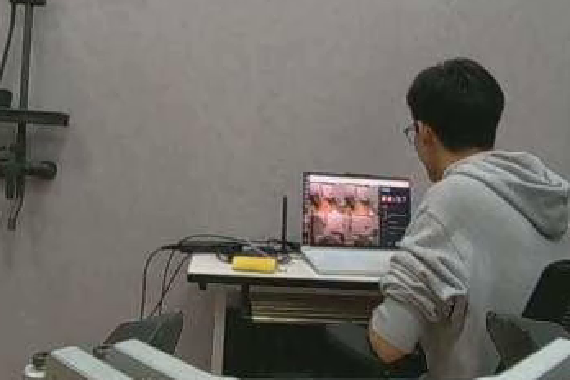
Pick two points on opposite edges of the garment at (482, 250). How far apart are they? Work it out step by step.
Real size ≈ 42.3 cm
Edge pixels: (413, 348), (543, 164)
Size in the image = sqrt((543 - 413)^2 + (348 - 164)^2) = 225 px
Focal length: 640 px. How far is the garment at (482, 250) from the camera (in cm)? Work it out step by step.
Depth = focal length * real size / size in the image = 640 * 42.3 / 225 = 120.3 cm
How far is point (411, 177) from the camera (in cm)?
217.5
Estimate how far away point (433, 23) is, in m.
2.159
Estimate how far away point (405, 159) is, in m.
2.166
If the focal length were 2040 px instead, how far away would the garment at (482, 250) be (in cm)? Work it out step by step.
Depth = focal length * real size / size in the image = 2040 * 42.3 / 225 = 383.5 cm
